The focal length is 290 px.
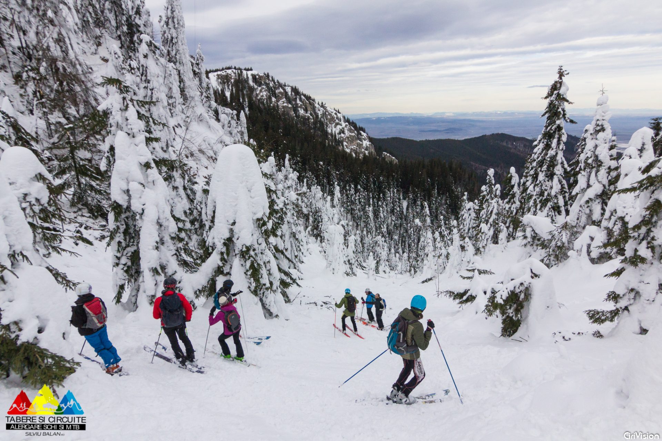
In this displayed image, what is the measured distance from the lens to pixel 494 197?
104 ft

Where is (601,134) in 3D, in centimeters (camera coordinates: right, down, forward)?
(1468, -467, 1577)

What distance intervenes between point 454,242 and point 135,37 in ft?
152

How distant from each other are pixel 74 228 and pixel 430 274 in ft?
110

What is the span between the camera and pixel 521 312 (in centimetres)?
815

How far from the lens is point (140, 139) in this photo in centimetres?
848

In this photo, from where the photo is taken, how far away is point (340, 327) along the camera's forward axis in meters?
12.5

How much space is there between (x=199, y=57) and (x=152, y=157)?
55.0 metres

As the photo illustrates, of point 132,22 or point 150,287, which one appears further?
point 132,22

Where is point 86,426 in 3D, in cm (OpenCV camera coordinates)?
(-340, 286, 402)

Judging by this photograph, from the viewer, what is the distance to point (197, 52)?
53469mm

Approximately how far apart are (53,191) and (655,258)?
14.0 m

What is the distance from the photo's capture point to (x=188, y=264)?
418 inches

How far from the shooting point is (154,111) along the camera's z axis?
14.7 meters

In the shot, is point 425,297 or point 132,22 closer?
point 425,297

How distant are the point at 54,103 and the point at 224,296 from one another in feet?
46.6

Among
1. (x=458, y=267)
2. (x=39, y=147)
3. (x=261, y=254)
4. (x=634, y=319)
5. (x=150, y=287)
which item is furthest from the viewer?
(x=458, y=267)

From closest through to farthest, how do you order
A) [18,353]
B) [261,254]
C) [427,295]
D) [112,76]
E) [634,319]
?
[18,353] < [634,319] < [261,254] < [112,76] < [427,295]

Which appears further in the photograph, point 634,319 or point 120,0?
point 120,0

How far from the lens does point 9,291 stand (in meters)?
4.34

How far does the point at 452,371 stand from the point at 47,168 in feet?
58.2

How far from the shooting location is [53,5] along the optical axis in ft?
69.7

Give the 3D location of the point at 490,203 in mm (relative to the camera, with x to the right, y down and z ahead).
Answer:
(17178, -1797, 31188)
